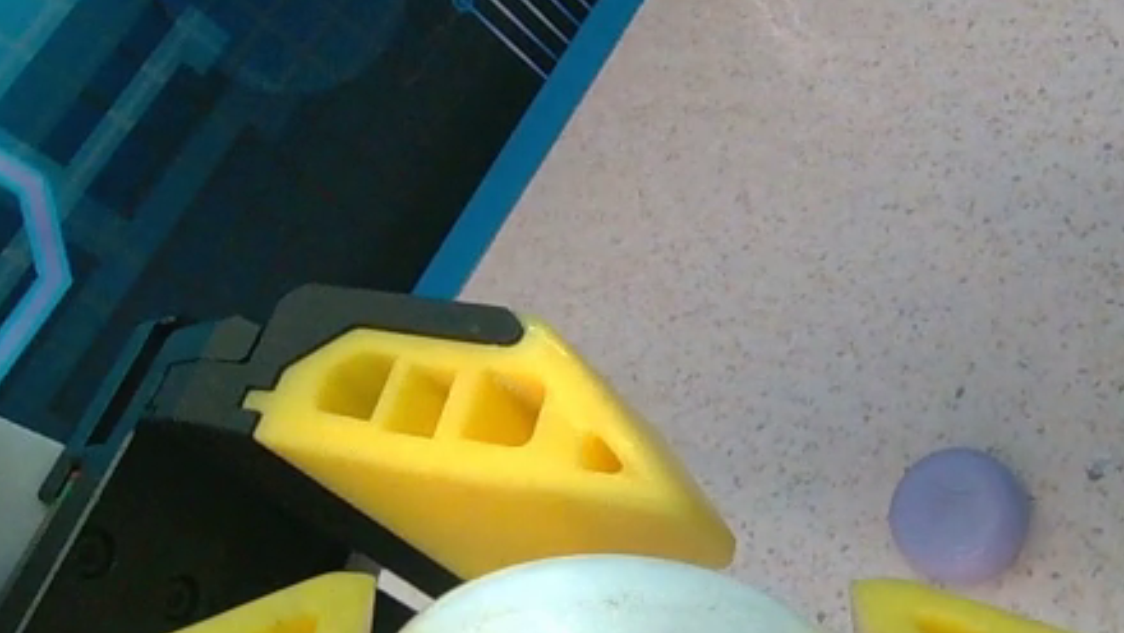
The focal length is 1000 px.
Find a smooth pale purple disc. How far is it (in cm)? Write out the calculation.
Location: (956, 514)
Opposite edges: (890, 516), (1030, 516)
Size in the image = 1030 - 890 = 140 px
True size ≈ 4.9 cm
Distance from the camera = focal length × true size / size in the image = 1000 × 4.9 / 140 = 35.0 cm
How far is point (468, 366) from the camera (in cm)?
13.8
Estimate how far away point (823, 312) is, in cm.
47.6
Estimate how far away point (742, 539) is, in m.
0.434
